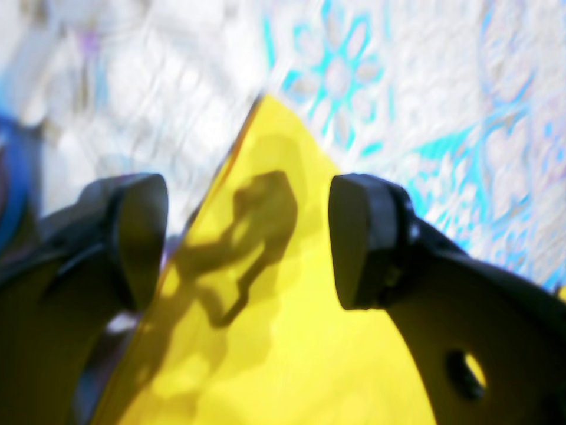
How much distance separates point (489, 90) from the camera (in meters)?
0.244

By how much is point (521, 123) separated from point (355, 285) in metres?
0.277

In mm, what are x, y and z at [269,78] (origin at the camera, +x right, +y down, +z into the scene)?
(-6, -58, 139)

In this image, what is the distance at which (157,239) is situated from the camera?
96 millimetres

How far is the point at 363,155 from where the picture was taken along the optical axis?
175mm

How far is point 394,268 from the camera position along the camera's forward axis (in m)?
0.081

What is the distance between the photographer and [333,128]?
162mm

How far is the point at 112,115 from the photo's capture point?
10.5 cm

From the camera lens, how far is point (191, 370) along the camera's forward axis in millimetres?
128

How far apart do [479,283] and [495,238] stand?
245 millimetres

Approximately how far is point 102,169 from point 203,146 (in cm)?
3.7

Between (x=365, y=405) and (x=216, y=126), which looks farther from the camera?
(x=365, y=405)

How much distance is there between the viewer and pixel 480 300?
0.208 ft

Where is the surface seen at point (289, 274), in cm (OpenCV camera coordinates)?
(0.3, 2.9, 15.3)

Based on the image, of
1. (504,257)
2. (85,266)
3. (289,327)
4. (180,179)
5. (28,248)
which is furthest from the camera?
(504,257)

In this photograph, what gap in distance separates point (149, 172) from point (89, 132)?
0.023m

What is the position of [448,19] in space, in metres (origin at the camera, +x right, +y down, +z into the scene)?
(0.103, -0.121, 0.209)

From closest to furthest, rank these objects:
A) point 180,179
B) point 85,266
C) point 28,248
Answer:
point 85,266 → point 28,248 → point 180,179

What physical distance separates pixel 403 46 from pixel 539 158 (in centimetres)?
20.9

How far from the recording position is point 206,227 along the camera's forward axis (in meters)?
0.127

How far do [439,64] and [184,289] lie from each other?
20.1 cm

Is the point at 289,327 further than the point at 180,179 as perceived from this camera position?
Yes

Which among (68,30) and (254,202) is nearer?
(68,30)
